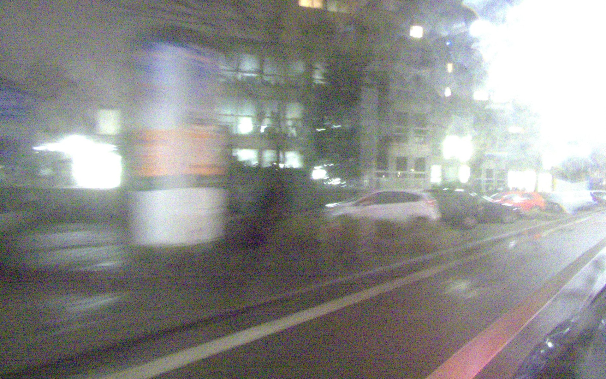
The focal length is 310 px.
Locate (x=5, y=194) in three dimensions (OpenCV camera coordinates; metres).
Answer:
(-8.42, 0.23, 9.00)

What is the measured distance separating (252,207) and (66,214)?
690cm

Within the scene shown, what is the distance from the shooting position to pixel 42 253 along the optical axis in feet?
19.8

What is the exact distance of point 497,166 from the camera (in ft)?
130

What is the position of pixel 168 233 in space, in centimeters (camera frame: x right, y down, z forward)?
(-238, 84, 568)

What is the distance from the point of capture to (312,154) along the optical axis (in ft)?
50.5

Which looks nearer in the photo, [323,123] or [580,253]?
[580,253]

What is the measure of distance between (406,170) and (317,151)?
1365cm

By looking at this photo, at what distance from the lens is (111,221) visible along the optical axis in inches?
428

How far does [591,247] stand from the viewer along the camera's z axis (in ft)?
26.7

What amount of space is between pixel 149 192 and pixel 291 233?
11.1ft

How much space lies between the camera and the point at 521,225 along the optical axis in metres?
13.1

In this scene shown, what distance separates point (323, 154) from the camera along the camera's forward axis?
14825 mm

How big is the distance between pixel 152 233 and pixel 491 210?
559 inches

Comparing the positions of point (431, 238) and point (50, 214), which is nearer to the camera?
point (431, 238)

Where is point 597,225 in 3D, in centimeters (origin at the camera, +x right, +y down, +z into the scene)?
(1299, 163, 1364)

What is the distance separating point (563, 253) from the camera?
7343 millimetres

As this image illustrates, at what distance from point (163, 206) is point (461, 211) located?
35.7ft

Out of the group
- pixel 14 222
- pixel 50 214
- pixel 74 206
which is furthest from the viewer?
pixel 74 206

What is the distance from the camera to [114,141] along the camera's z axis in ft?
31.5

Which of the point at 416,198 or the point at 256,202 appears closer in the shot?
the point at 416,198

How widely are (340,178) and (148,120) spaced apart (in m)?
11.8

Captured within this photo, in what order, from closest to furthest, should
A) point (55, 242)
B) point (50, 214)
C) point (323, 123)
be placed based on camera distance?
point (55, 242) → point (50, 214) → point (323, 123)
